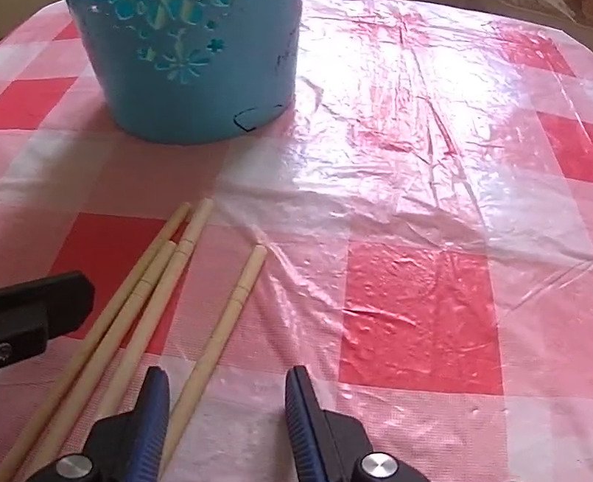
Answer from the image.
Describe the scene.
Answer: A table is covered with a shiny, wrinkled red and white checkered cloth. Four thin wooden sticks lie on it near a blue container with a floral cutout pattern. Black gripper parts show at the bottom and left edges of the view.
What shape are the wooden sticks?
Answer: They are long, thin and straight, like slender rods.
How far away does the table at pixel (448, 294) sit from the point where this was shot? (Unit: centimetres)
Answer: 15.4 cm.
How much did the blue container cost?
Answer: The photo doesn't show its price, so I can't tell.
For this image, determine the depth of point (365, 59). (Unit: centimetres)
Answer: 26.0 cm.
